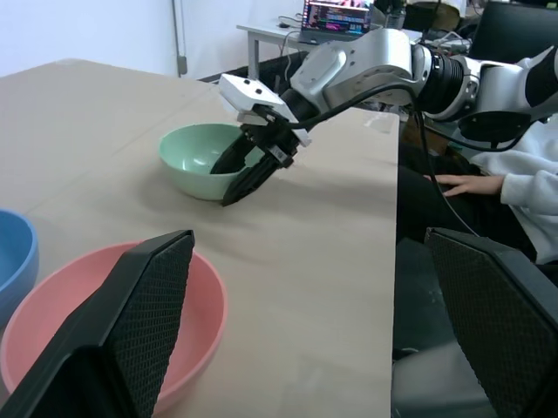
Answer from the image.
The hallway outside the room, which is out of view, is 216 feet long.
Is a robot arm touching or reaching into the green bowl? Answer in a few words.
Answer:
Yes, it is.
How far away does the surface at (504, 76) sit from the point where this was shot? Use a full sentence.
Answer:
From where the picture was taken, the surface at (504, 76) is about 34.2 cm away.
Work out which of the surface at (19, 234) and the bowl seen at (196, 162) is closer to the camera. Use a full sentence.
Answer:
Of the surface at (19, 234) and the bowl seen at (196, 162), nearest the camera position is the surface at (19, 234).
Can you measure the bowl seen at (196, 162) to the surface at (120, 171)? Use a full sentence.
Answer:
The bowl seen at (196, 162) and the surface at (120, 171) sit about 9.8 cm from each other.
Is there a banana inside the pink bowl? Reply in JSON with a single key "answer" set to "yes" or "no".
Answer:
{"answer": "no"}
Is the surface at (336, 314) more than 20 cm from where the picture was taken? Return a boolean.
Answer:
True
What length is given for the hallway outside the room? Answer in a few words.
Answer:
216 feet
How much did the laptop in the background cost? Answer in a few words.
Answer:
Can't tell from the photo.
